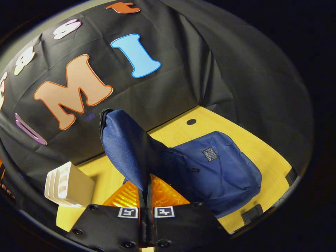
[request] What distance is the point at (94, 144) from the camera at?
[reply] Maybe 20.8 inches.
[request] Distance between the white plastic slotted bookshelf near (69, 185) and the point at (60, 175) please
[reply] approx 5.7 inches
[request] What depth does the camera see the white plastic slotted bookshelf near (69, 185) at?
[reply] Looks like 9.9 inches.
